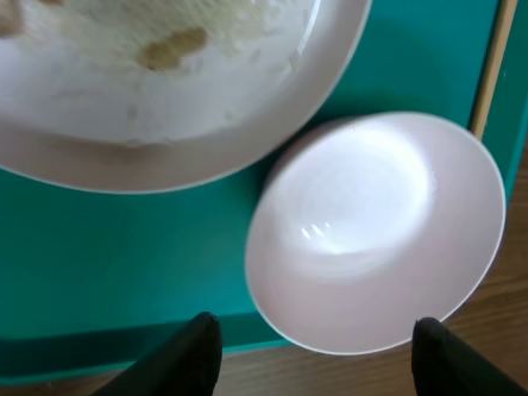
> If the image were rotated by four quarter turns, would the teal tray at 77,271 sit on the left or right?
Left.
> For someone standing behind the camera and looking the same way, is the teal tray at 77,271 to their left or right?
Left.
